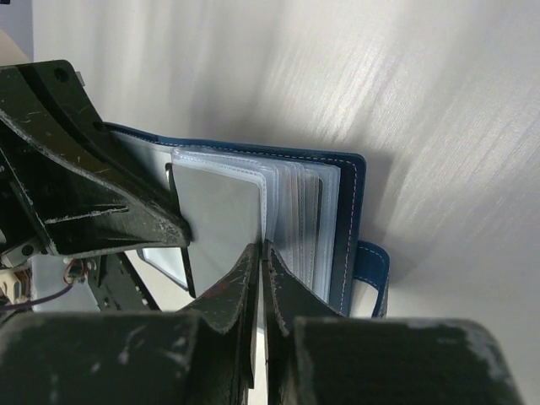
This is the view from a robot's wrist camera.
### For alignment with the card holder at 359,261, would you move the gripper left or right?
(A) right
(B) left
(A)

